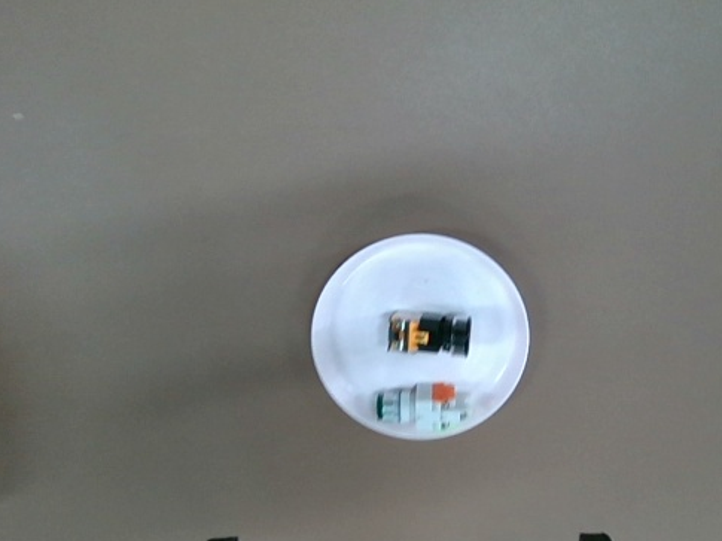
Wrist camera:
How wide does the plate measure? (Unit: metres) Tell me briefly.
Just about 0.187 m.
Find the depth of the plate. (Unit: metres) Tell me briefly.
0.487 m or so.
